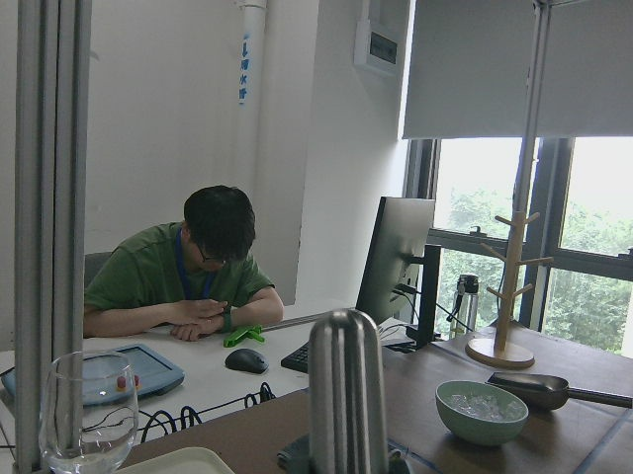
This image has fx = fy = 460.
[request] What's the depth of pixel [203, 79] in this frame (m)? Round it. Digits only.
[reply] 2.60
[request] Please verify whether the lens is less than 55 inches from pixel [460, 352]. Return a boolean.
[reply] true
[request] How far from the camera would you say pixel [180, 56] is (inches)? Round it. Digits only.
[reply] 98
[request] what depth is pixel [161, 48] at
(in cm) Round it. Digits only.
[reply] 242
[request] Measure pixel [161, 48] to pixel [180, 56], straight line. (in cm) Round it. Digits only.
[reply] 11
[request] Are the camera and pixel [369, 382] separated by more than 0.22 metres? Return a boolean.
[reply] false
